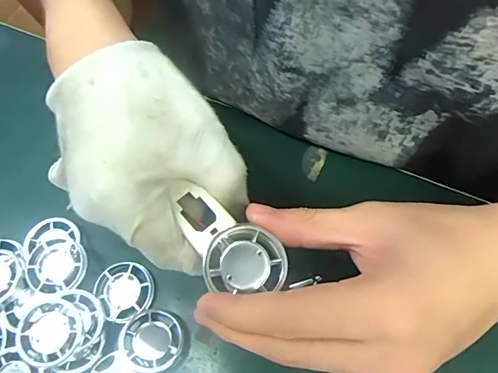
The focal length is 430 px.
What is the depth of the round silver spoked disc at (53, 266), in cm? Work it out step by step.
Opposite edges: (26, 266), (87, 265)
Physical size: about 3.9 cm
Size in the image = sqrt((87 - 26)^2 + (266 - 265)^2) = 61 px
Distance = focal length * physical size / size in the image = 430 * 3.9 / 61 = 27.5 cm
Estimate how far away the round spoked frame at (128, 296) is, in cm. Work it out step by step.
Opposite edges: (99, 301), (151, 275)
Physical size: about 3.8 cm
Size in the image = sqrt((151 - 99)^2 + (301 - 275)^2) = 58 px
Distance = focal length * physical size / size in the image = 430 * 3.8 / 58 = 28.2 cm
